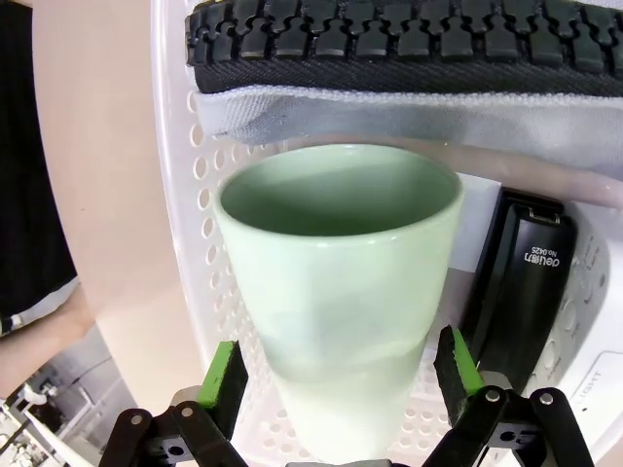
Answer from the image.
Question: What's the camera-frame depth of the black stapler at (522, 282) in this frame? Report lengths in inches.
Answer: 4.8

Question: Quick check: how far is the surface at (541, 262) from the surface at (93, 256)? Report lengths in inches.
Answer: 13.0

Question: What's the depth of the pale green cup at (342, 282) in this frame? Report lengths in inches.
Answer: 3.6

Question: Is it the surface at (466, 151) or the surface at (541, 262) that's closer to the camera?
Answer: surface at (541, 262)

